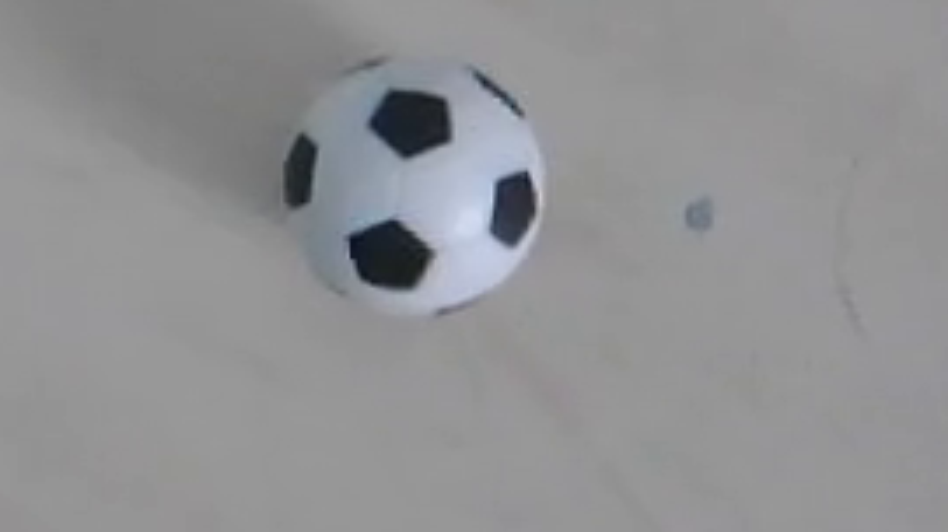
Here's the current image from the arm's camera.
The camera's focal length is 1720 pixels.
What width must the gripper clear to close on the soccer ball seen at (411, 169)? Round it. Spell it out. Three centimetres.
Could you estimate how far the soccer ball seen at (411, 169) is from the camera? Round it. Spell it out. Twenty-two centimetres.
